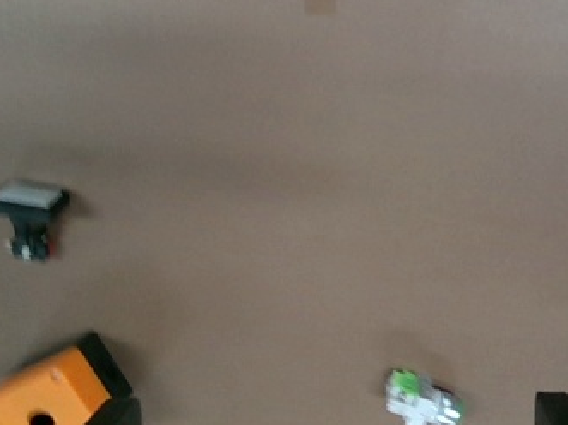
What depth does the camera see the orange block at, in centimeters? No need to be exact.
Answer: 56
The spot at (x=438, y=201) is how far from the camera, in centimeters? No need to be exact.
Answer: 53
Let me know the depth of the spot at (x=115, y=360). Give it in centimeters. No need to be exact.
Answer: 62
